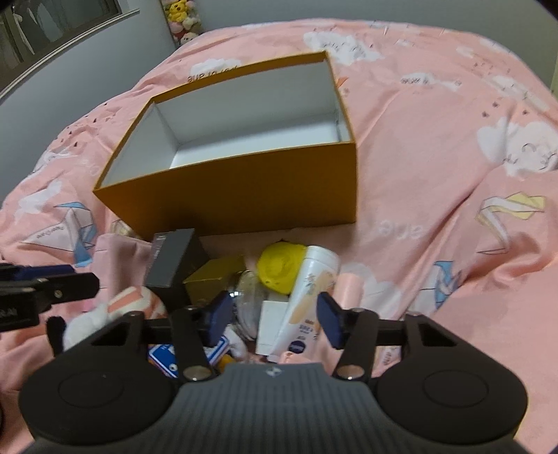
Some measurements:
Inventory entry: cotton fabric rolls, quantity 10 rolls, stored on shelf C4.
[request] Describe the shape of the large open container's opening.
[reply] Its opening is rectangular.
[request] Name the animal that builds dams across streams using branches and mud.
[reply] The beaver
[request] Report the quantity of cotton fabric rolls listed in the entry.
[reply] The entry lists 10 rolls of cotton fabric.
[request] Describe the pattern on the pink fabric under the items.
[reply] Printed cartoon-like figures
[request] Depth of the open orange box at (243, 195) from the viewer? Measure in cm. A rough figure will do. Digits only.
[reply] 25
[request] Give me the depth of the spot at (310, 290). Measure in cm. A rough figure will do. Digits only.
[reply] 23
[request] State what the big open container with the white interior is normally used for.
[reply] It is used for holding and storing things.
